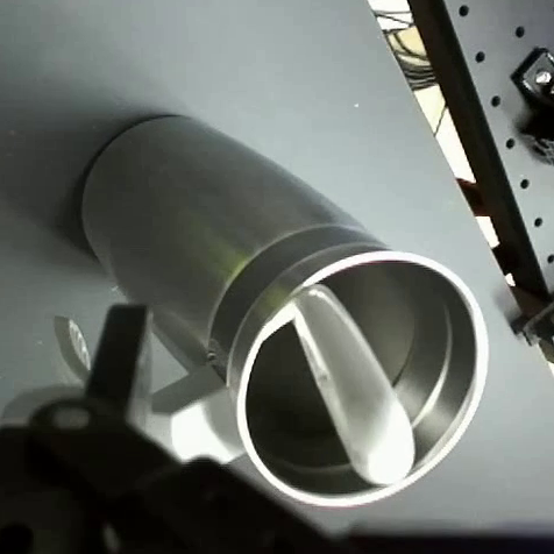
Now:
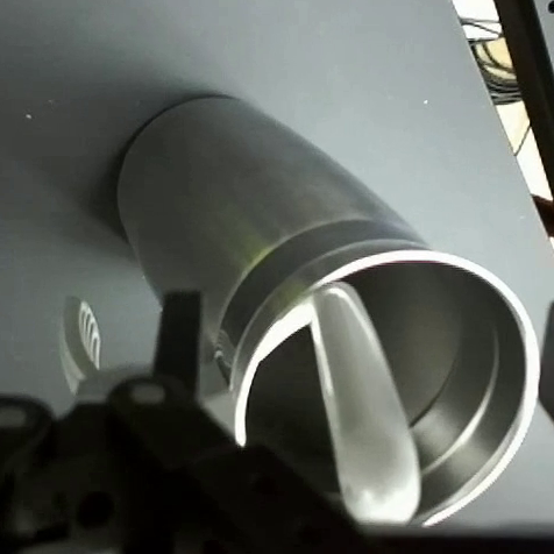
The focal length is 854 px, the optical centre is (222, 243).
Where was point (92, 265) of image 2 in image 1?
[69, 285]
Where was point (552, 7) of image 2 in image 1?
[462, 11]
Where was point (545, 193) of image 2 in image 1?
[468, 176]
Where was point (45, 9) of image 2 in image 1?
[1, 48]
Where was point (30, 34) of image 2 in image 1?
out of view
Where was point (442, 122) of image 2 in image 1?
[374, 123]
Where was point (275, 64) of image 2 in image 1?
[218, 82]
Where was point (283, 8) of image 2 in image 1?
[221, 30]
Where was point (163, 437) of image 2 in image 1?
on the gripper
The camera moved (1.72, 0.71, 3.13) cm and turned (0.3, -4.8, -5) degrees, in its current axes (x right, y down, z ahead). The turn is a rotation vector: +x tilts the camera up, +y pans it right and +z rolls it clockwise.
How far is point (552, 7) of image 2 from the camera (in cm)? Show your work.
Same point in image 1: (462, 11)
Lens distortion: small
Without the rotation = (462, 11) rotated by (-0.3, 4.8, 5) degrees = (561, 35)
Shift in y = 35 − 7 = 28 px
Pixels from centre = 35 − 243 = -208 px
Depth = (focal length × move down − pixels from centre × move ahead) ÷ shift = (854 × 0.71 − (-208) × 3.13) ÷ 28 = (606.34 − (-651.04)) ÷ 28 = 1257.38 ÷ 28 = 44.9 cm
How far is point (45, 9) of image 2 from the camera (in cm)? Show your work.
Same point in image 1: (1, 48)
Lens distortion: small
Without the rotation = (1, 48) rotated by (-0.3, 4.8, 5) degrees = (93, 41)
Shift in x = 93 − 45 = 48 px
Pixels from centre = 93 − 222 = -129 px
Depth = (focal length × move right − pixels from centre × move ahead) ÷ shift = (854 × 1.72 − (-129) × 3.13) ÷ 48 = (1468.88 − (-403.77)) ÷ 48 = 1872.65 ÷ 48 = 39.0 cm
